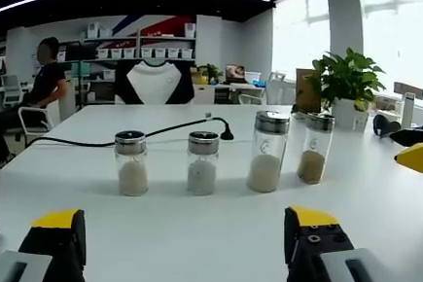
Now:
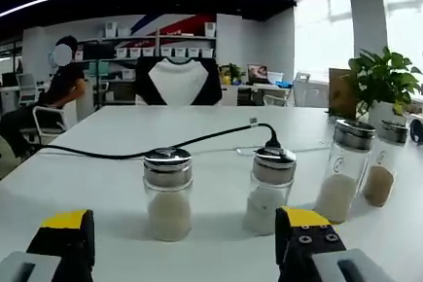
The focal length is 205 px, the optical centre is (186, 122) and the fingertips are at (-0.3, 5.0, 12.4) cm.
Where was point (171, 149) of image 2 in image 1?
[138, 132]
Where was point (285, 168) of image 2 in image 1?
[209, 143]
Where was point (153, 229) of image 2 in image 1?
[121, 188]
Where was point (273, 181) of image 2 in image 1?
[202, 153]
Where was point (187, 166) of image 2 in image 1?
[142, 140]
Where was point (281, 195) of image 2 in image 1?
[211, 164]
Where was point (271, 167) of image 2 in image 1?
[199, 143]
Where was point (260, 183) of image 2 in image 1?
[195, 156]
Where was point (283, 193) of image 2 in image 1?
[212, 163]
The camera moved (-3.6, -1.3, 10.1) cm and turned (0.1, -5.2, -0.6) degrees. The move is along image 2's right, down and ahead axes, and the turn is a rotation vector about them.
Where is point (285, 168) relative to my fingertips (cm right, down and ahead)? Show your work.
In image 1: (209, 143)
Lens distortion: too large to triangulate
Depth: about 17.2 cm
Right of the camera: about 9.3 cm
Down from the camera: about 4.3 cm
Offset = (right, down, depth) - fingertips = (9.3, 4.3, 17.2) - (-0.3, 5.0, 12.4) = (9.6, -0.7, 4.8) cm
If I closed now, would that point be between the fingertips? no
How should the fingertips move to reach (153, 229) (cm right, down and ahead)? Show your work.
In image 1: (121, 188)
Lens distortion: too large to triangulate
Depth: about 18.9 cm
Right of the camera: about -3.4 cm
Down from the camera: about 11.0 cm
Offset = (right, down, depth) - fingertips = (-3.4, 11.0, 18.9) - (-0.3, 5.0, 12.4) = (-3.1, 6.0, 6.5) cm
If I closed now, would that point be between the fingertips? no
